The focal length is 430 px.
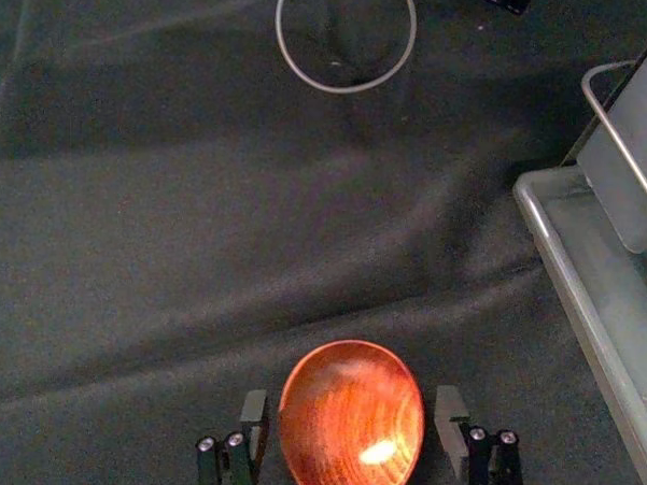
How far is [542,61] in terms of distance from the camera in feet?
1.023

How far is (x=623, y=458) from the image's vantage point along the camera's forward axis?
192 mm

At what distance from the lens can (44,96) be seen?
313 millimetres

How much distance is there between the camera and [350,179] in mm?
272

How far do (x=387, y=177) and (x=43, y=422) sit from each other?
23.0cm

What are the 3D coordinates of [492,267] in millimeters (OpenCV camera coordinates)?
(95, 14, 238)

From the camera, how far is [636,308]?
213mm

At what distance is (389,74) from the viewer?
0.309 m

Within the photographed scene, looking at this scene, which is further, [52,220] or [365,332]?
[52,220]

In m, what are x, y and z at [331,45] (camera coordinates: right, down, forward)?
(0.006, -0.153, 0.329)

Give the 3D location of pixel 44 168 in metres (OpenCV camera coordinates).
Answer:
(-0.186, -0.049, 0.280)

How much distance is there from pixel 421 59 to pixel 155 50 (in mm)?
210

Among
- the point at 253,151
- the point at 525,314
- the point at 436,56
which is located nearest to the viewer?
the point at 525,314

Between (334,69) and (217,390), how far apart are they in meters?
0.238

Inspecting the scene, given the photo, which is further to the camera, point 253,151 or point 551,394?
point 253,151

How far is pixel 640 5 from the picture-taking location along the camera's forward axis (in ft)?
1.128

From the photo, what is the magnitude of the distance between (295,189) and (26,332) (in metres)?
0.171

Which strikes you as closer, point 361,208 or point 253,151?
point 361,208

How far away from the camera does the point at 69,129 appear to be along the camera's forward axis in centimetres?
29.8

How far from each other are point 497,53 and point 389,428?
28.0 cm

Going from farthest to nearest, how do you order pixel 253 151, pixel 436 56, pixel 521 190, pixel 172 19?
pixel 172 19 → pixel 436 56 → pixel 253 151 → pixel 521 190

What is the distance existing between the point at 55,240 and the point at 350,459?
0.692ft

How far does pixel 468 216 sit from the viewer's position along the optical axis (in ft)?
0.831
